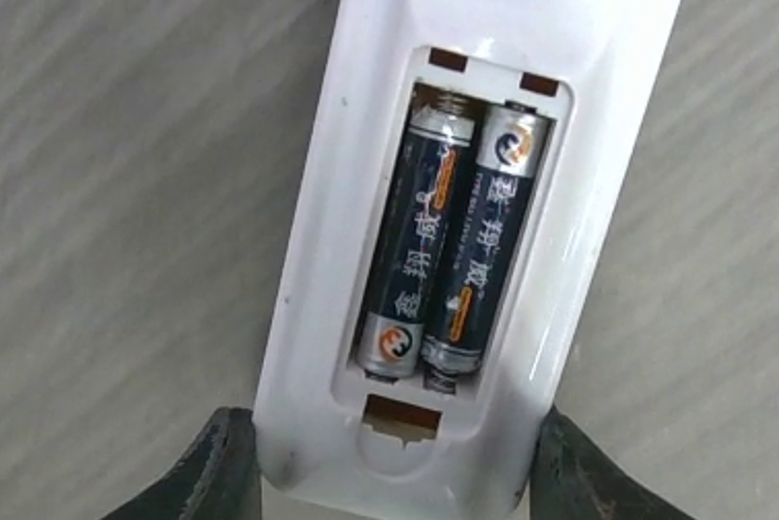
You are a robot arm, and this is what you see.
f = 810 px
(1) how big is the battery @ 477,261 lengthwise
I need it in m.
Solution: 0.046m
